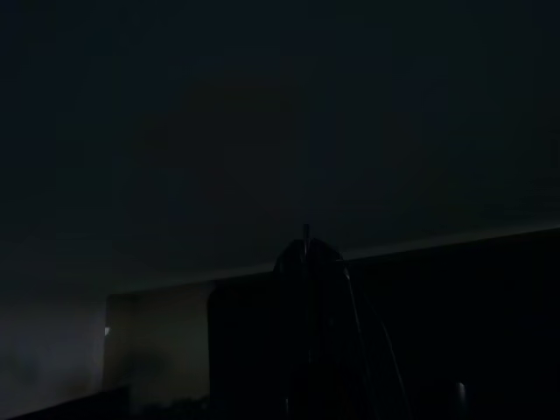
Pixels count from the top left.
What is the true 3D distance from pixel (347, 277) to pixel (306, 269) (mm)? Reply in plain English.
Roughly 12 mm.
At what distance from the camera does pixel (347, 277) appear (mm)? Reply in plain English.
Pixel (347, 277) sits about 79 mm away.
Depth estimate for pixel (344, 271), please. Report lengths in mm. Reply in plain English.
Looks like 80 mm.
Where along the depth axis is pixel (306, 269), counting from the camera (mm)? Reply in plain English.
About 88 mm from the camera.
